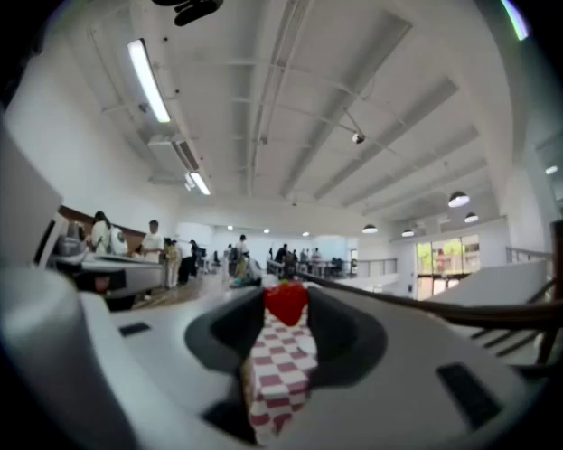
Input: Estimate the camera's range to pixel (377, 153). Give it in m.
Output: 2.73 m
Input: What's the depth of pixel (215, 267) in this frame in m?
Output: 5.68 m
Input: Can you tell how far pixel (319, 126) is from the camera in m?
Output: 2.38 m
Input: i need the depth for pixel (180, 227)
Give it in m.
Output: 4.98 m
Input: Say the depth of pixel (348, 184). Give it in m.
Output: 4.43 m
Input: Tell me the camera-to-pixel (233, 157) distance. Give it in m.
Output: 3.23 m
